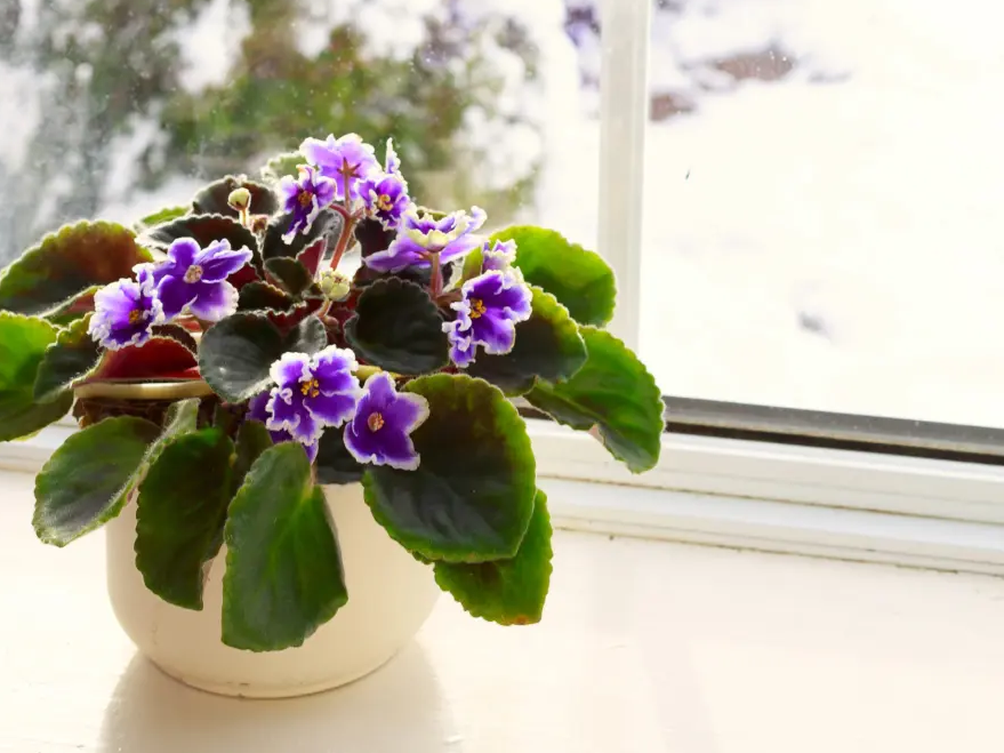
How long would the purple flower at pixel (430, 241) be if I held it up to a ruler? Answer in m.
Answer: 0.047 m
Give me the depth of the african violet plant. Answer in m.
Answer: 0.597 m
The white ceramic pot: how long? Answer in m.
Answer: 0.120 m
How long is the green leaf at pixel (280, 557) from one end to the other? Answer in m.
Answer: 0.070 m
Let's figure out how wide the green leaf at pixel (280, 557) is. Answer in m.
Answer: 0.039 m
What is the Euclidean distance between the african violet plant at pixel (298, 387) and the white ceramic pot at pixel (295, 669)? Answer in m.
Answer: 0.134 m
